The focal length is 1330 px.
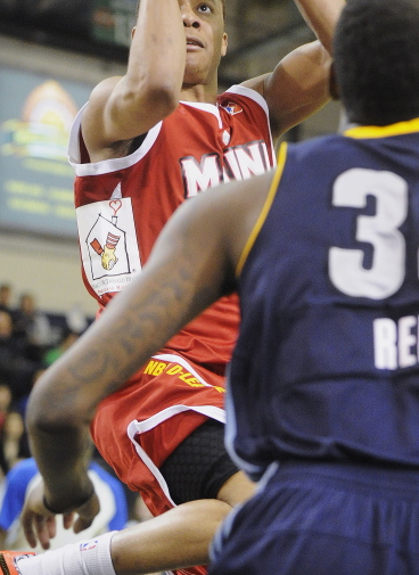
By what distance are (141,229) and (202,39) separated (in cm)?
56

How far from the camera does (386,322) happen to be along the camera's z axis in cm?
201

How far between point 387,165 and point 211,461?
1.21 metres

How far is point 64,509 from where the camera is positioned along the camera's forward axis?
2266 mm

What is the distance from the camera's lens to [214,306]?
342cm

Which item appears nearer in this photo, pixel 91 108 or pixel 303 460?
pixel 303 460

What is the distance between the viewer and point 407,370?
78.6 inches

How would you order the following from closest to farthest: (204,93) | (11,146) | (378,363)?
(378,363) < (204,93) < (11,146)

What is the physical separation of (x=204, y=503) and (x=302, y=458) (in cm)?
110

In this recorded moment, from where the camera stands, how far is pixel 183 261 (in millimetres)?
2087

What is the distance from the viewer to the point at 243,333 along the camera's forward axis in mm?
2115

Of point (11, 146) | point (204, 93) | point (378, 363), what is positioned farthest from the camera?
point (11, 146)

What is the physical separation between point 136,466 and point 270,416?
1263 millimetres

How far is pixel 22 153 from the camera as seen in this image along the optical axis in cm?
1799

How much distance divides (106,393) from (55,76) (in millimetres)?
16961

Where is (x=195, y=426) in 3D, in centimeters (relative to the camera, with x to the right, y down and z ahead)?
(-3, 33, 313)

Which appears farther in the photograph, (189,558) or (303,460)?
(189,558)

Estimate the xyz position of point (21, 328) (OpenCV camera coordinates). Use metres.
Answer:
(-2.22, 0.48, 15.54)

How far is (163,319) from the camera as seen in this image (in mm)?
2085

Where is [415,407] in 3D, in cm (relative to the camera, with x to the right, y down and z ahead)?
(31, 18, 199)

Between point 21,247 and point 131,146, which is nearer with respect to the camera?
point 131,146

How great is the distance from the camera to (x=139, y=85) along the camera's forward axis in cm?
299

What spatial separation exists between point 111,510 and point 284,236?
5.05 meters
